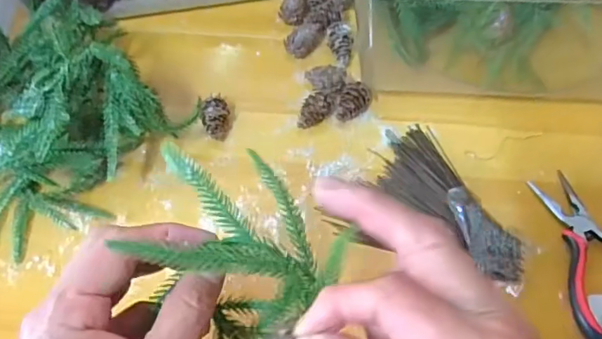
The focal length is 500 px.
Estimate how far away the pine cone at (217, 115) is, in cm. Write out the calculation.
Edges: (217, 94), (217, 140)
Real size: about 3.7 cm
Size in pixels = 140 - 94 = 46 px
Distance = focal length * real size / size in pixels = 500 * 3.7 / 46 = 40.2 cm
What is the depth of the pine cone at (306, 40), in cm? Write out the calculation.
Edges: (318, 23), (290, 54)
Real size: about 3.8 cm
Size in pixels = sqrt((318 - 290)^2 + (54 - 23)^2) = 42 px
Distance = focal length * real size / size in pixels = 500 * 3.8 / 42 = 45.2 cm
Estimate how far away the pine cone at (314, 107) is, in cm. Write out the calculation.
Edges: (314, 92), (314, 125)
Real size: about 2.8 cm
Size in pixels = 125 - 92 = 33 px
Distance = focal length * real size / size in pixels = 500 * 2.8 / 33 = 42.4 cm
